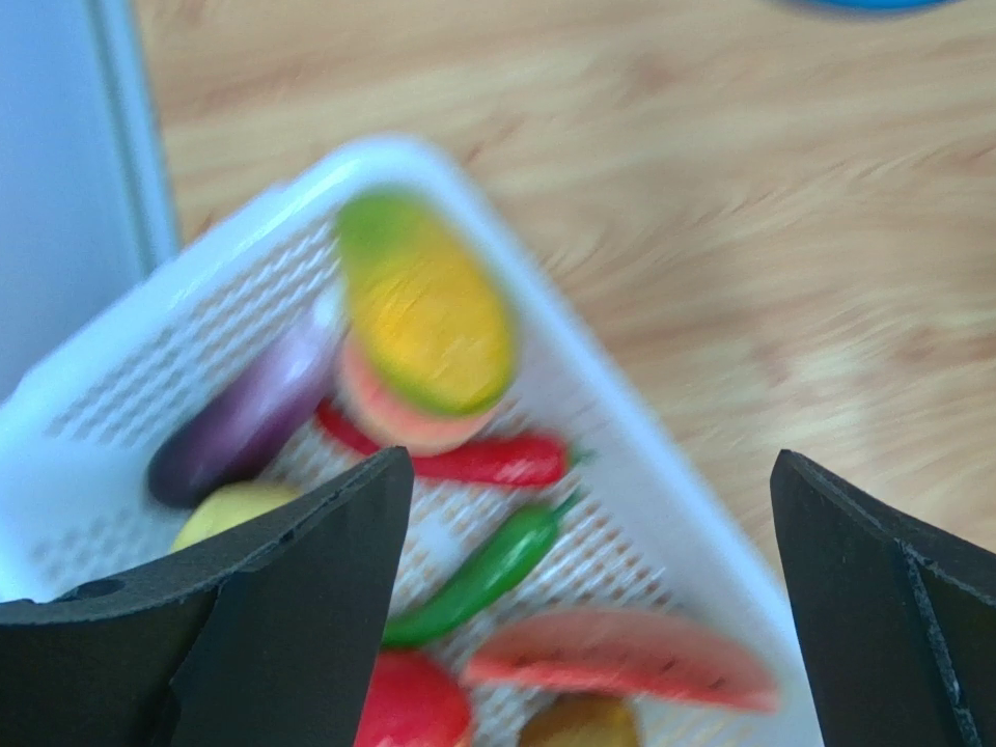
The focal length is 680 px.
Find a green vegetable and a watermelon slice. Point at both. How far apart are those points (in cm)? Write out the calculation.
Green vegetable: pixel (505, 558), depth ~ 36.2 cm
Watermelon slice: pixel (611, 652), depth ~ 33.0 cm
Offset across the image ~ 6.8 cm
Depth offset = 36.2 - 33.0 = 3.2 cm
Straight-line distance = sqrt(offset across the image**2 + depth offset**2) = sqrt(6.8**2 + 3.2**2) = 7.5 cm
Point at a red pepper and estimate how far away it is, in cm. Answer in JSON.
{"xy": [528, 460], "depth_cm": 36.0}
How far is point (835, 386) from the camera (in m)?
0.40
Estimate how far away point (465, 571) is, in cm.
36.9
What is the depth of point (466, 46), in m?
0.39
